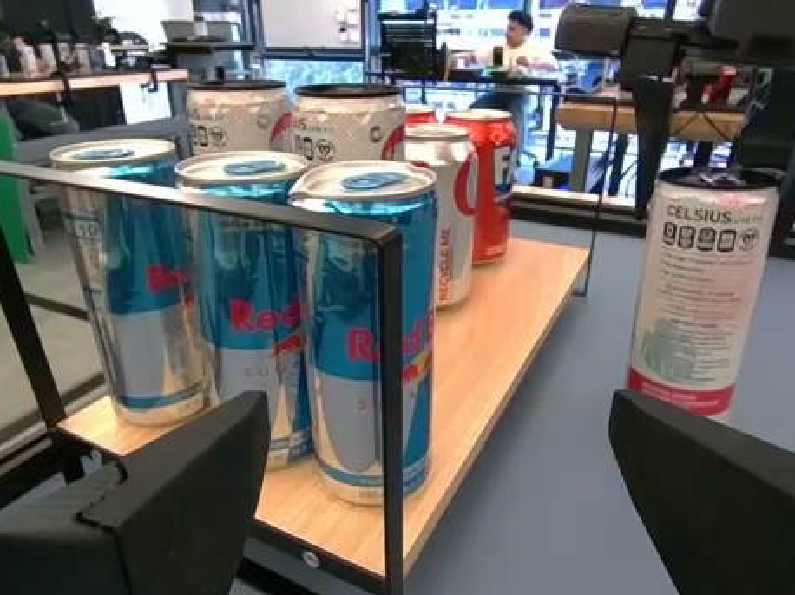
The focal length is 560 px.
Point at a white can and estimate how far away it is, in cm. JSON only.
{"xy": [712, 209], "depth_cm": 26.5}
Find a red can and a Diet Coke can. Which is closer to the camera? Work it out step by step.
Red can: pixel (488, 124), depth ≈ 43.0 cm
Diet Coke can: pixel (441, 148), depth ≈ 36.0 cm
Depths: 36.0 < 43.0
Closer to the camera: Diet Coke can
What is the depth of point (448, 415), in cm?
29.7
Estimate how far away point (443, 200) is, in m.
0.364
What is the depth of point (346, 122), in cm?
25.9
